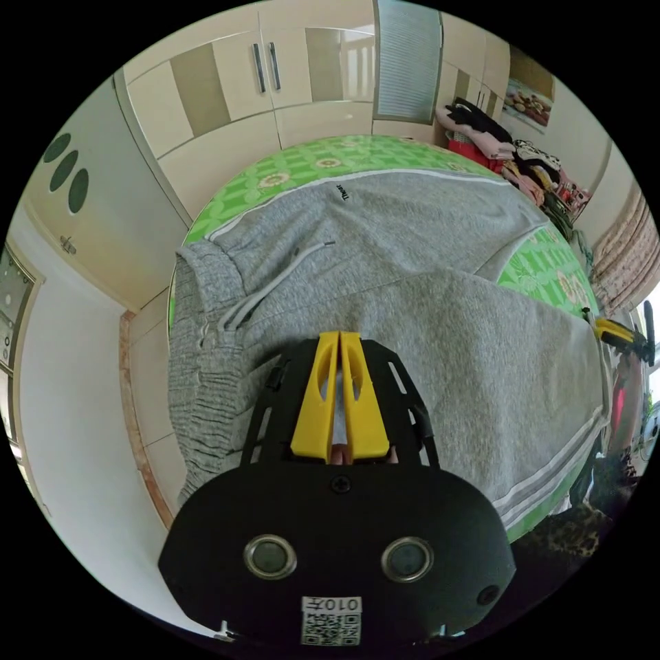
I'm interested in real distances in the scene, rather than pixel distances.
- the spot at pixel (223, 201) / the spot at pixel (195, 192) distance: 518mm
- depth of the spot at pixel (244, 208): 329mm
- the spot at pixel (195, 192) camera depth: 575mm
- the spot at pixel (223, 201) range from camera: 349mm
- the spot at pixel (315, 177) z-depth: 366mm
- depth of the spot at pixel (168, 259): 1192mm
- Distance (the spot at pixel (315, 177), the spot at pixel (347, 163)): 130mm
